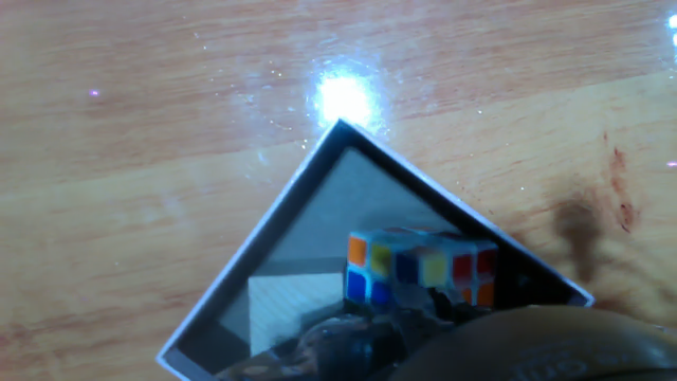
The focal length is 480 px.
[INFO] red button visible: False.
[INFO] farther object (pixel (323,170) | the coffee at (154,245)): No coffee in view.
